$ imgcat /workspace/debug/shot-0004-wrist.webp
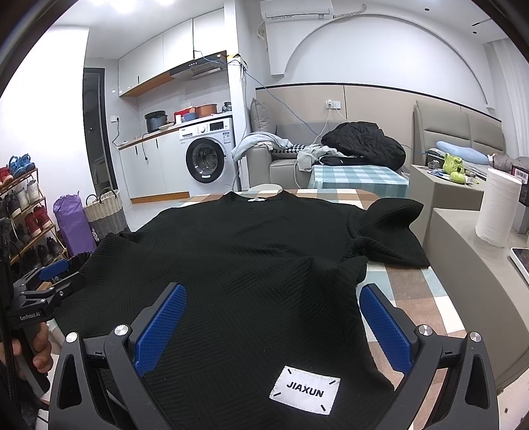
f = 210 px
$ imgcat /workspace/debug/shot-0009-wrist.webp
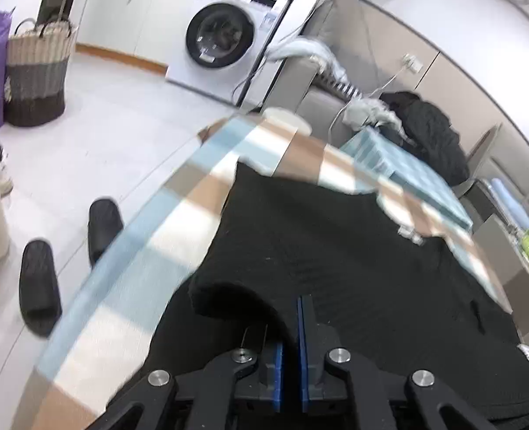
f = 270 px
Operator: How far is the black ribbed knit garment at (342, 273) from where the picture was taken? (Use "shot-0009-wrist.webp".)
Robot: Approx. 25.2cm
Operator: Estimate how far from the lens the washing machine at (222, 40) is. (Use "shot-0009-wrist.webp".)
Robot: Approx. 181.2cm
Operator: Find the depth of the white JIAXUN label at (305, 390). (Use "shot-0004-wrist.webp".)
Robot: Approx. 13.7cm
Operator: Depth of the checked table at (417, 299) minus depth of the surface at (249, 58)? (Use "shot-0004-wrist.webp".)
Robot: Approx. -195.9cm
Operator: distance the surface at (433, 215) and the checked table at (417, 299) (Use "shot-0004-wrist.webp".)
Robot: Approx. 25.2cm
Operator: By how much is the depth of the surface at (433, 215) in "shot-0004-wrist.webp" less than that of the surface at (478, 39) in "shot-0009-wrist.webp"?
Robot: 135.4cm
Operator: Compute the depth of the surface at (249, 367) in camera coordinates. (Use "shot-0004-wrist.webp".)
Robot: Approx. 16.8cm
